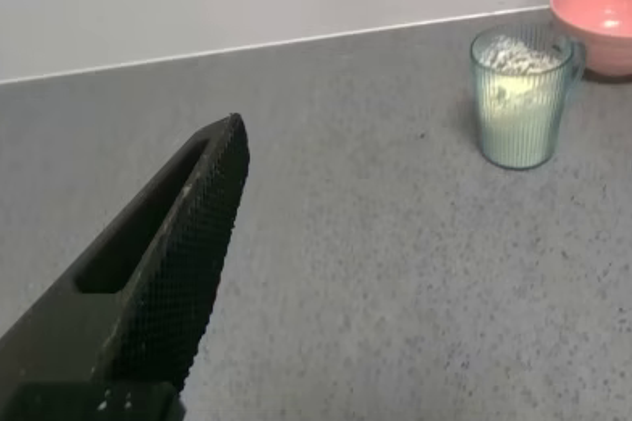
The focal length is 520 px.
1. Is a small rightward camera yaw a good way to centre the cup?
Yes.
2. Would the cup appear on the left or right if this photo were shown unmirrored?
Right.
